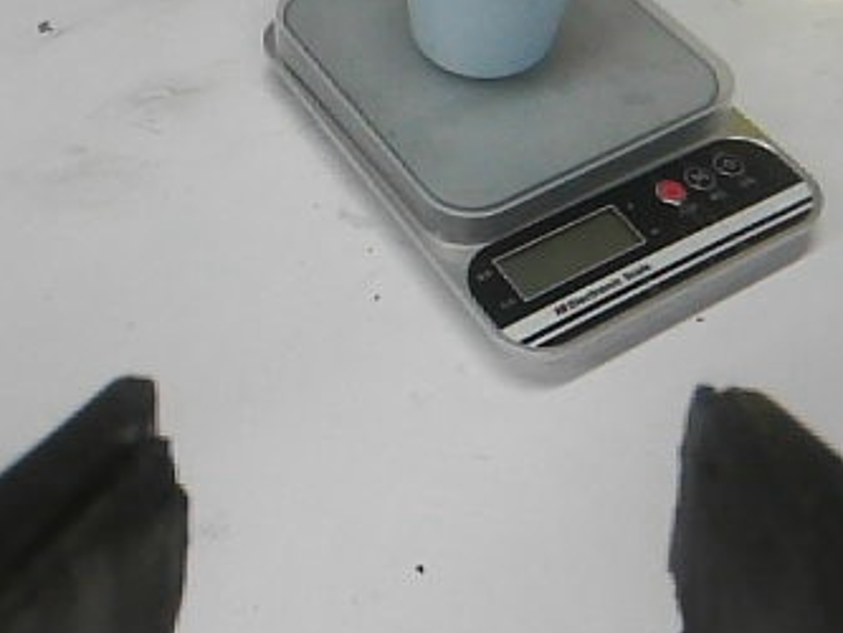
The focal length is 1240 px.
Say the depth of the scale seen at [591, 196].
about 45.8 centimetres
How far should you strafe to line up with the scale seen at [591, 196]?
5.9 centimetres to the right
